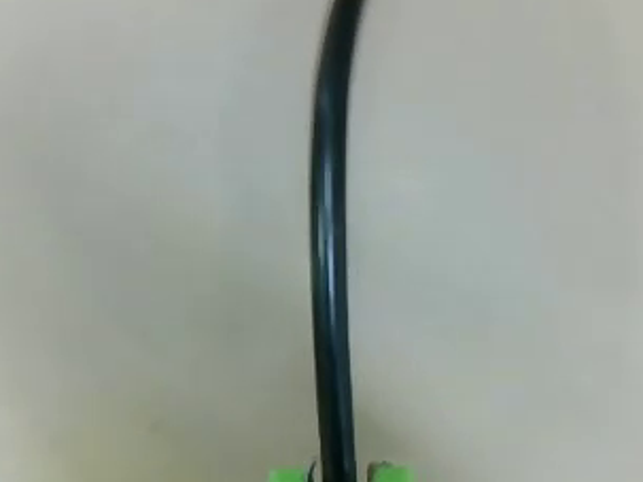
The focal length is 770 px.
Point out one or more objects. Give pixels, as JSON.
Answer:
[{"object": "cable", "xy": [334, 164]}]

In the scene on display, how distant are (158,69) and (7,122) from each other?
4.7 centimetres

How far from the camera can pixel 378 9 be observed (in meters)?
0.21

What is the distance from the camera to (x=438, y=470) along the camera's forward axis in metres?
0.21

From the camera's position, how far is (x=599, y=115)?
21.2cm

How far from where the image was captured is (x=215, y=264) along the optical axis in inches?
8.27

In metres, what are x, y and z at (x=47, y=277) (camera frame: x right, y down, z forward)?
(-0.078, 0.009, 0.209)

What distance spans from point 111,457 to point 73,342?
3.5cm

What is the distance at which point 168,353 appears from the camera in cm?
21.0

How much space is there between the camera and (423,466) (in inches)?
8.38

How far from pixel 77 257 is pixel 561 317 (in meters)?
0.14

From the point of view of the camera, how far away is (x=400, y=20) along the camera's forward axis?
0.21 m

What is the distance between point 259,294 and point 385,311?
3.5cm

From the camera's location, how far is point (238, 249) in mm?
210

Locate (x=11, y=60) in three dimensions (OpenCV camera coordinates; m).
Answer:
(-0.089, -0.054, 0.207)
